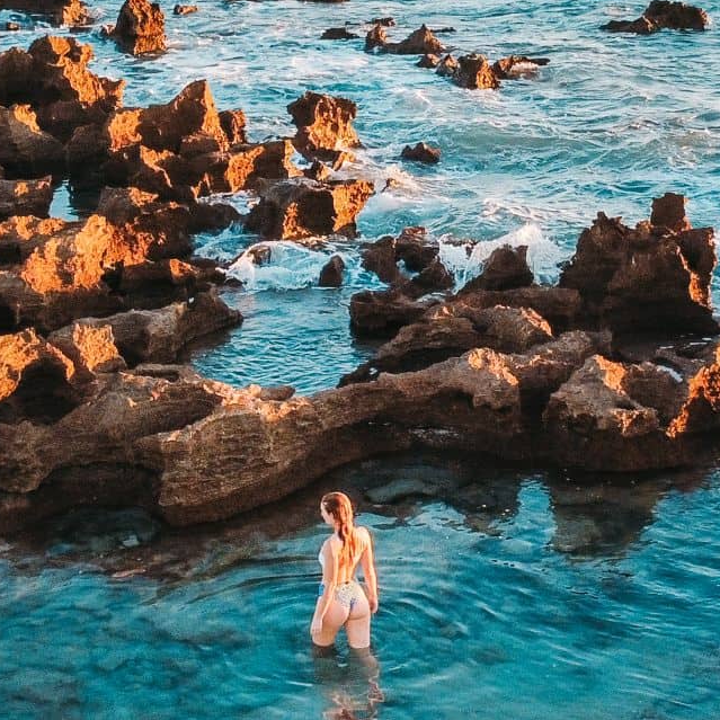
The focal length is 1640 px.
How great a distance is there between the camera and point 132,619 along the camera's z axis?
570 inches

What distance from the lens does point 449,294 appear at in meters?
21.4

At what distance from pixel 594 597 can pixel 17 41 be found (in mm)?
27008

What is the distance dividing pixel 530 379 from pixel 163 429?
3972 mm

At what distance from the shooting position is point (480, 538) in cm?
1597

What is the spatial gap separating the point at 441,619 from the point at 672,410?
4072mm

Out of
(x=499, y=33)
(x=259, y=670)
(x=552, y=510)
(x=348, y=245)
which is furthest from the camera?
(x=499, y=33)

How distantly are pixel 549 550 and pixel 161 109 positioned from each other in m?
14.2

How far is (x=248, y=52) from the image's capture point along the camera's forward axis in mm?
37839

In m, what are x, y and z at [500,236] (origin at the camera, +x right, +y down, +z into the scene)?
(2.16, -1.90, 25.19)

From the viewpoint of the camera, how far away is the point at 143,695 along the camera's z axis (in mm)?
13398

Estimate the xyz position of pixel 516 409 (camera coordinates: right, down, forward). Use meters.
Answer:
(1.66, 0.52, 17.40)

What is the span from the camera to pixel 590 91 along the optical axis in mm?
34159

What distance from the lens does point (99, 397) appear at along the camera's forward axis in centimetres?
1701

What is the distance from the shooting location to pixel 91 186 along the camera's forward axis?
26658 mm

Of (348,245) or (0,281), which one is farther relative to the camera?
(348,245)

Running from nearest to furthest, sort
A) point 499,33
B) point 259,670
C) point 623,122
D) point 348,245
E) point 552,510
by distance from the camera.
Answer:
point 259,670 → point 552,510 → point 348,245 → point 623,122 → point 499,33

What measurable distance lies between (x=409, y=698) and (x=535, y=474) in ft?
14.2

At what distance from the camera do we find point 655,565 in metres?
15.4

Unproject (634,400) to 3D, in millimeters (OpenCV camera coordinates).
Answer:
(2904, 428, 17382)

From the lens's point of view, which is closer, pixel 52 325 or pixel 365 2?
pixel 52 325

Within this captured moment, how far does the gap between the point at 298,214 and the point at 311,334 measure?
12.8 feet

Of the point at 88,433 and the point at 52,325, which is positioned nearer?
the point at 88,433
